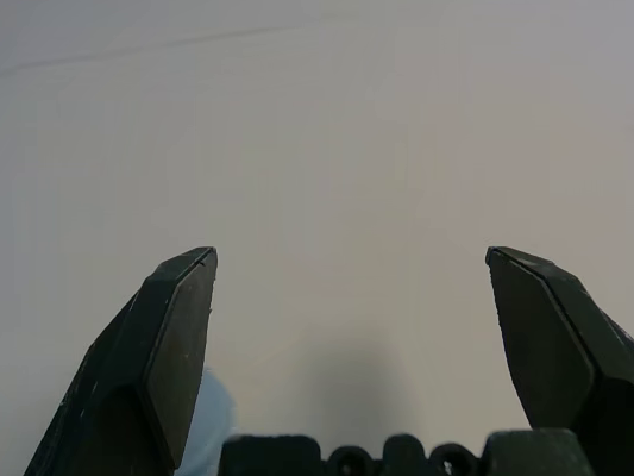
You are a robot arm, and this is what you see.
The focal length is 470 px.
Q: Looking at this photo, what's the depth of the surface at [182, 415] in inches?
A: 3.9 in.
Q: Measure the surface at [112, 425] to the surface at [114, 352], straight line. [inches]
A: 0.5 in.
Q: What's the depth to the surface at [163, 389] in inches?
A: 3.4 in.
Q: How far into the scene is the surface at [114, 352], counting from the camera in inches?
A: 3.3 in.
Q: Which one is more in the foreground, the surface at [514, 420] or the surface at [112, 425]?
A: The surface at [112, 425].
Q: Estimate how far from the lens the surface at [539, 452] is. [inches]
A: 2.4 in.
